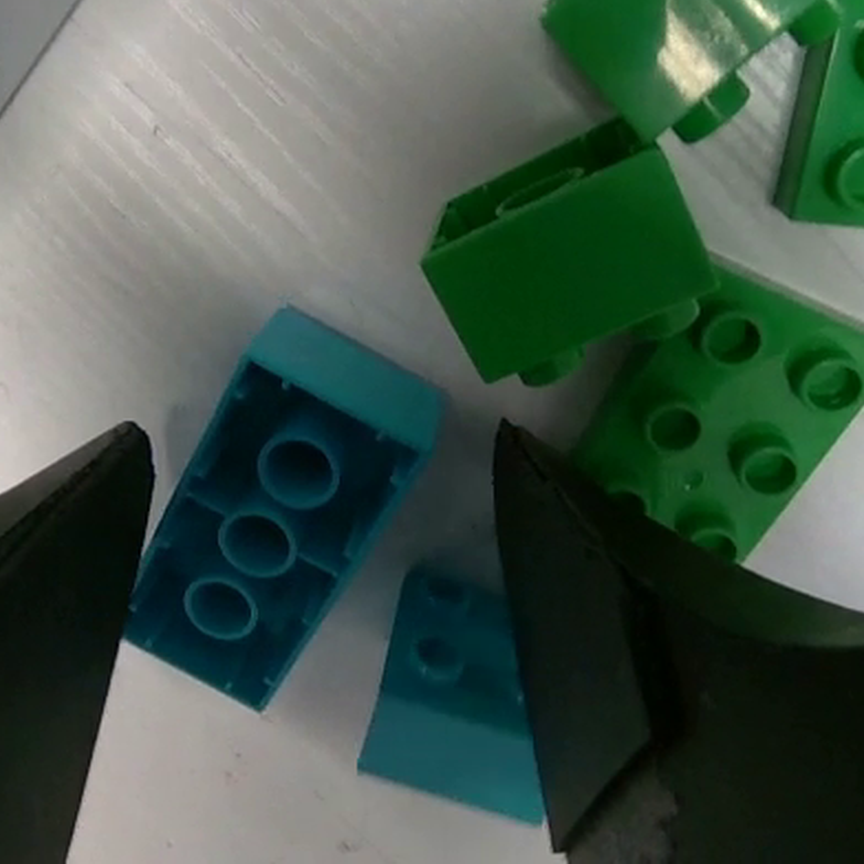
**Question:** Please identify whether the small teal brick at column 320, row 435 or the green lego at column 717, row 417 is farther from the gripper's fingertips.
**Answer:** green lego

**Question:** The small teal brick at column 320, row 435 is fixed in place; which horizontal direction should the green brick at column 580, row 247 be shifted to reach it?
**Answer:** left

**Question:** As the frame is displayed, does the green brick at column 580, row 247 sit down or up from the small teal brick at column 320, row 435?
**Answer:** up

